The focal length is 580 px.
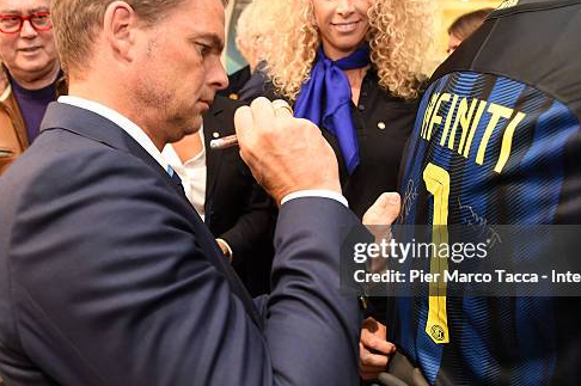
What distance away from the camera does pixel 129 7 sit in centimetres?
83

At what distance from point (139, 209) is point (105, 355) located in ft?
0.55

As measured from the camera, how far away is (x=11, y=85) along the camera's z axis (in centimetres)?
202

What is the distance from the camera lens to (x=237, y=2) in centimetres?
470

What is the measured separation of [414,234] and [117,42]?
629 millimetres

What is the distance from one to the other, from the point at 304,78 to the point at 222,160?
15.9 inches

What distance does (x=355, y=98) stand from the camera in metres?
1.95

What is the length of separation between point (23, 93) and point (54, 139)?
143 centimetres

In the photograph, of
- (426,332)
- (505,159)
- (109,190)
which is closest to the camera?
(109,190)

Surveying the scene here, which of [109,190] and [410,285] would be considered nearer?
[109,190]

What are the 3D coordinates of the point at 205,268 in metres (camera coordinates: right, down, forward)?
(-0.11, 0.09, 0.72)

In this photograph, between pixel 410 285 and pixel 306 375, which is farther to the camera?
pixel 410 285

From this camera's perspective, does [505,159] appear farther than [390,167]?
No

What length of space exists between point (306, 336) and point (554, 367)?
374mm

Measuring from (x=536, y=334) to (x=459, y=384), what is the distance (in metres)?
0.19

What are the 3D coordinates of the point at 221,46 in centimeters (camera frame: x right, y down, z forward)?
(-11, -24, 95)

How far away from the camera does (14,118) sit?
1960 millimetres

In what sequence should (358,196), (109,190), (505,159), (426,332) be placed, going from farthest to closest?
(358,196)
(426,332)
(505,159)
(109,190)

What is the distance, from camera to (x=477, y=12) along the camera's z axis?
3085 mm

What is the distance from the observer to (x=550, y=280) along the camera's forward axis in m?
0.82

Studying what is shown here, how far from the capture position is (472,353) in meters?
0.94

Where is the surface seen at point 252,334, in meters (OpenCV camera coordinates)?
(-0.05, 0.17, 0.71)

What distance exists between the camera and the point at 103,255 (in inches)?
25.6
